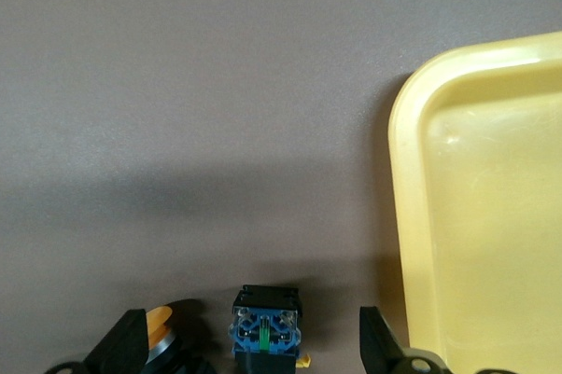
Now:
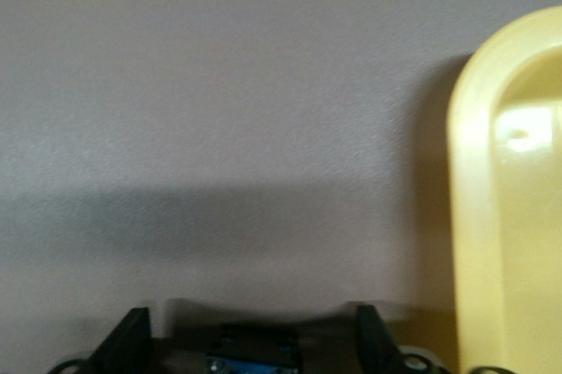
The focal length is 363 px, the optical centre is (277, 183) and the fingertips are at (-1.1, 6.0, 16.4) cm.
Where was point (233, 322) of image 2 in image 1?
[249, 283]
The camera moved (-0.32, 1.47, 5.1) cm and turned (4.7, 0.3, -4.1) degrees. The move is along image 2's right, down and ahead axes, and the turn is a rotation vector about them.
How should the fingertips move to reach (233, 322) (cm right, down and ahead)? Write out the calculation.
In image 1: (249, 283)
Lens distortion: small
Without the rotation = (249, 283) rotated by (-4.7, -0.3, 4.1) degrees = (238, 313)
Shift in y = 313 − 322 = -9 px, too small to triangulate
Depth ≈ 15.3 cm
Right of the camera = (x − centre x) × depth / focal length = (233 − 277) × 15.3 / 363 = -1.9 cm
Down from the camera = (y − centre y) × depth / focal length = (322 − 183) × 15.3 / 363 = 5.9 cm
Offset = (right, down, depth) − fingertips = (-1.9, 5.9, 15.3) − (-1.1, 6.0, 16.4) = (-0.8, -0.1, -1.1) cm
If I closed now, would that point be between the fingertips? yes
